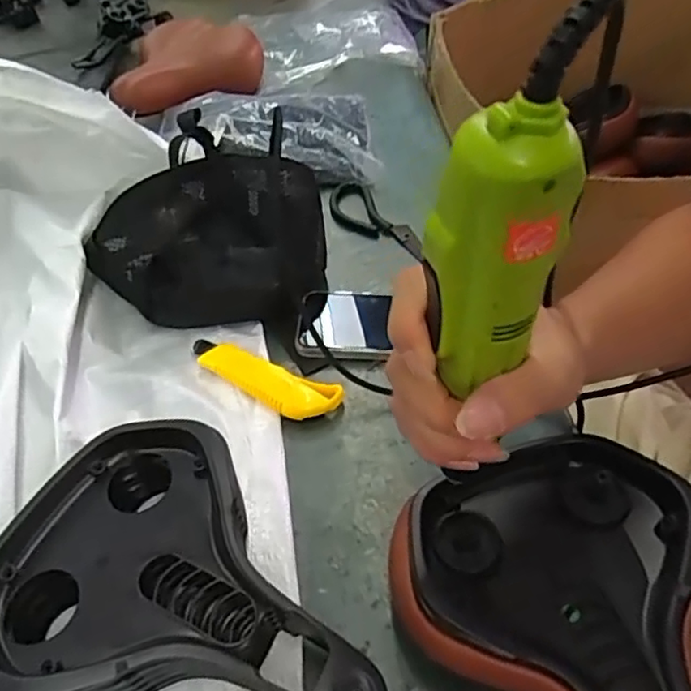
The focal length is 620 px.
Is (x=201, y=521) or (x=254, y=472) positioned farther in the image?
(x=254, y=472)

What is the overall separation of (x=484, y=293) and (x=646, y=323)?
0.701ft

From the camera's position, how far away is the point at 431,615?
1.139 feet

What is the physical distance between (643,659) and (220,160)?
49.9 centimetres

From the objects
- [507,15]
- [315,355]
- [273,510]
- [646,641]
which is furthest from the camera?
[507,15]

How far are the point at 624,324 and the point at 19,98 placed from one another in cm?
55.8

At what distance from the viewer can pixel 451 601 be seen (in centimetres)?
35.5

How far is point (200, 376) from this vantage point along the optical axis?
548 mm

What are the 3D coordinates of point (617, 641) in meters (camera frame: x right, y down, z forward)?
(0.153, 0.166, 0.345)

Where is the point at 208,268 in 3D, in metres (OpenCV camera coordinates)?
(-0.123, -0.069, 0.552)

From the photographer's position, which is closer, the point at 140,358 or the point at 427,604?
the point at 427,604

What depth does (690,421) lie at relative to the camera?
1.698 ft

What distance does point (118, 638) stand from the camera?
1.134 ft

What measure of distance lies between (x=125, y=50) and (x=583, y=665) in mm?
1022

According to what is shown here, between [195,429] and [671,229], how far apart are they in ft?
1.194

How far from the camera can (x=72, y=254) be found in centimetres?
55.4

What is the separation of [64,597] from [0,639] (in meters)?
0.069

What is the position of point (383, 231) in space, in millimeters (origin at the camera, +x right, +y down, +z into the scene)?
(41, -124, 672)

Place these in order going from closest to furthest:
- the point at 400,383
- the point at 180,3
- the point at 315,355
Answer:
the point at 400,383 → the point at 315,355 → the point at 180,3

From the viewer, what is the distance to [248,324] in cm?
58.5

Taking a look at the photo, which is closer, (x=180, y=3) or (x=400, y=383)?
(x=400, y=383)

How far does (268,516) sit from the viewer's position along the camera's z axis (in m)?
0.443

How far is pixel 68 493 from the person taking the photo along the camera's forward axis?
409 millimetres
